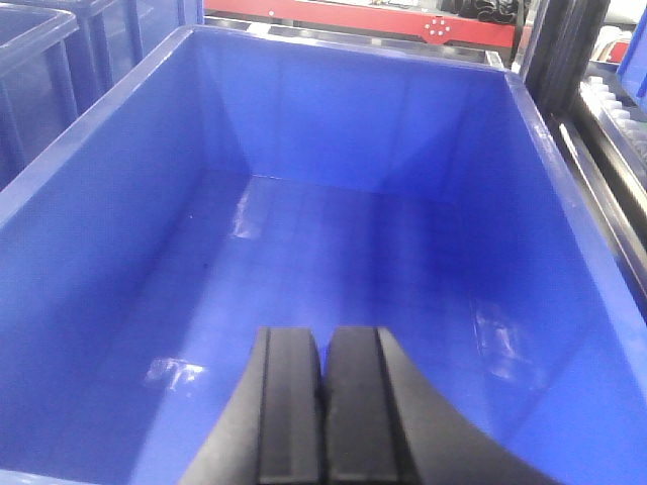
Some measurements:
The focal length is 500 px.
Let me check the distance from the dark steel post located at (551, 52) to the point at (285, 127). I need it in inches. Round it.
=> 21 in
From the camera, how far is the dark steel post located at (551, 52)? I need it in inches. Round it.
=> 33 in
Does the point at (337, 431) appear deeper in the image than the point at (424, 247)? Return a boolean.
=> False
